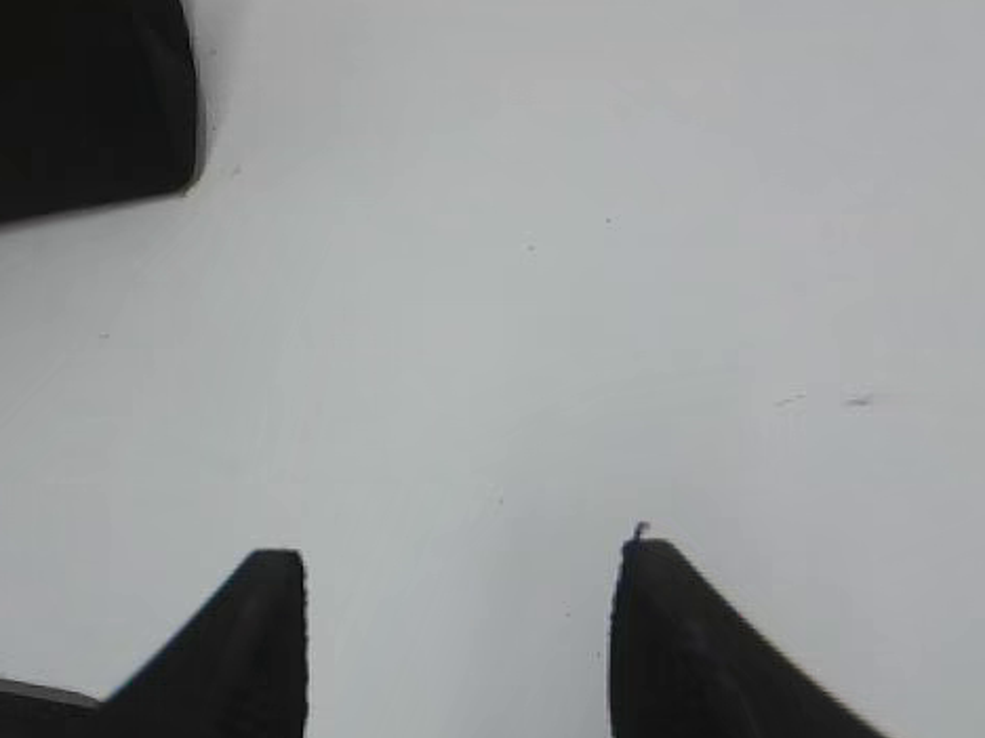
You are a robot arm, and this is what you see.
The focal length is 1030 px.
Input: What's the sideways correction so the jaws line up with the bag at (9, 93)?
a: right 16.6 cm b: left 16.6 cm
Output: b
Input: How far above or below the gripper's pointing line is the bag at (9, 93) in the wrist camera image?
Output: up 2.0 cm
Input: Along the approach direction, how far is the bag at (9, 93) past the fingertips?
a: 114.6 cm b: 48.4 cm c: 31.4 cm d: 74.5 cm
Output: c
